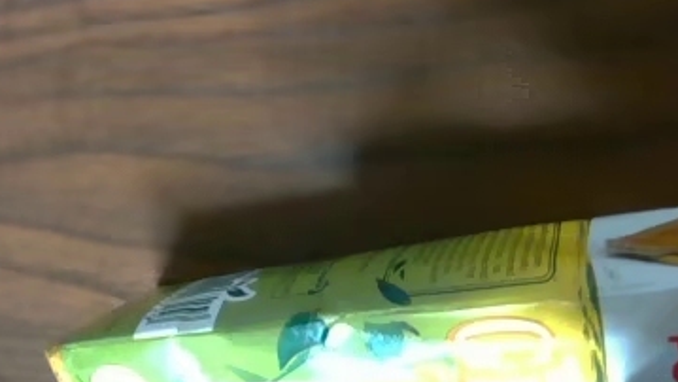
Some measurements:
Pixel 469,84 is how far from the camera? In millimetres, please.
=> Maybe 124 mm.
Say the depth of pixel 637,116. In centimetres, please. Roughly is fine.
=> Somewhere near 11 cm.
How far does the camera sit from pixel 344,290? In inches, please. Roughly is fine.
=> It's about 5 in away.
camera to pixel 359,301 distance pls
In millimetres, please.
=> It's roughly 109 mm from the lens.
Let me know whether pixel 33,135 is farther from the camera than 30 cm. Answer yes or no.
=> No.
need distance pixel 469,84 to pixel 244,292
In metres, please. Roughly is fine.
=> Somewhere around 0.06 m.
